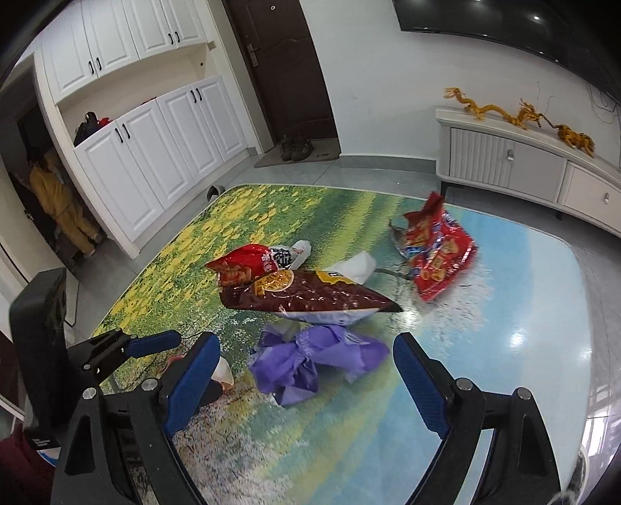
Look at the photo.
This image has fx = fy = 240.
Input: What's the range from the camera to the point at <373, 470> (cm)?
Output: About 10.5 centimetres.
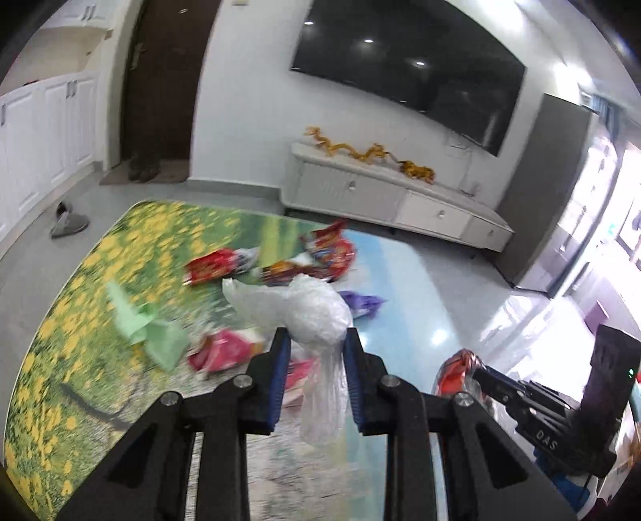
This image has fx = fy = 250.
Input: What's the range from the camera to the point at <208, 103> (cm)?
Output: About 105.8 centimetres.
